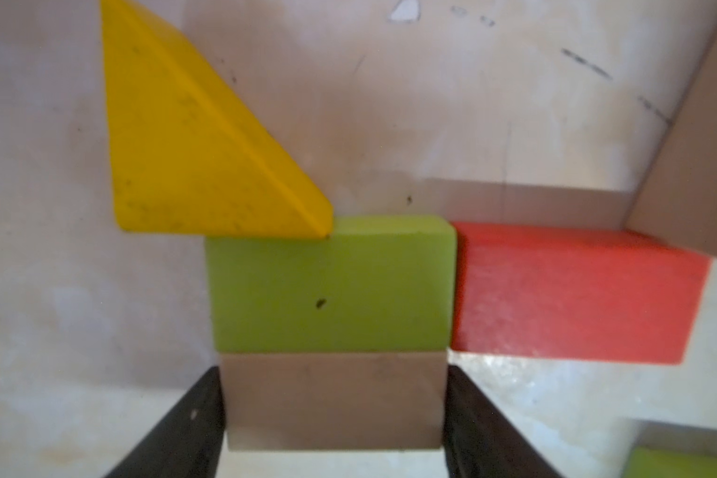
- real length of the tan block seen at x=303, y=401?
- That's around 5.8 cm.
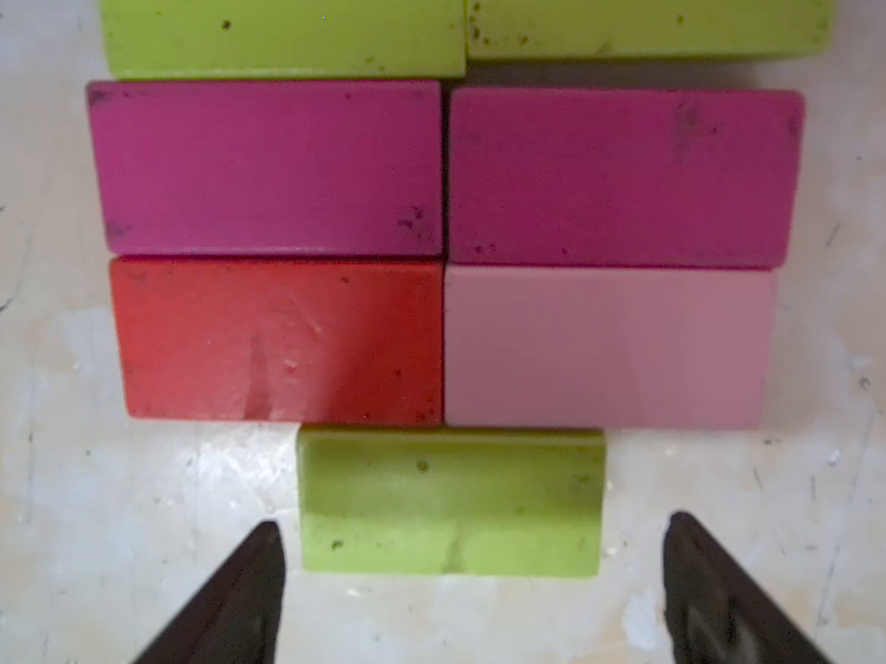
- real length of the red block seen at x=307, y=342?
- That's around 6.0 cm.
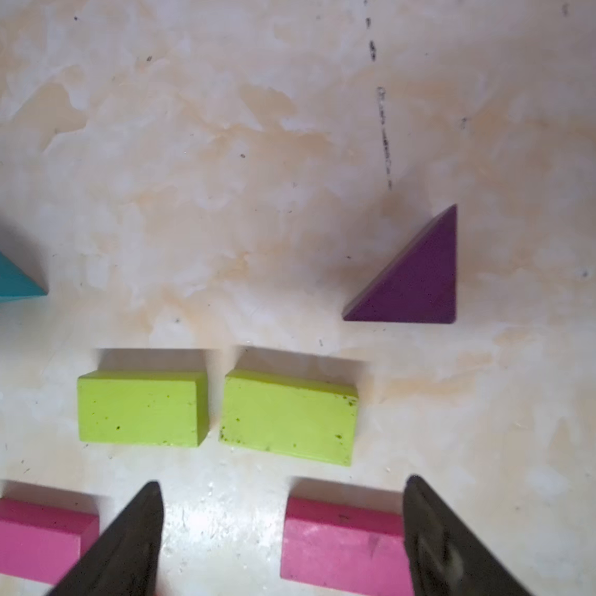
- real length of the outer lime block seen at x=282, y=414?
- That's around 5.9 cm.
